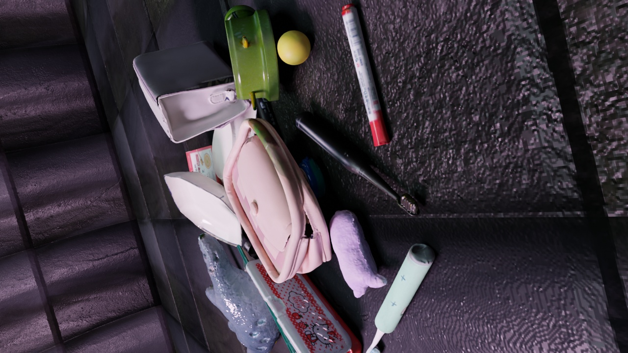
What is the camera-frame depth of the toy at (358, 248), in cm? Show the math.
Opposite edges: (336, 211), (373, 288)
Real size across the line of sight ≈ 10.3 cm
Apparent size = √((373 - 336)² + (288 - 211)²) = 85 px
Focal length ≈ 450 px
Distance = focal length · real size / apparent size = 450 · 10.3 / 85 = 54.5 cm
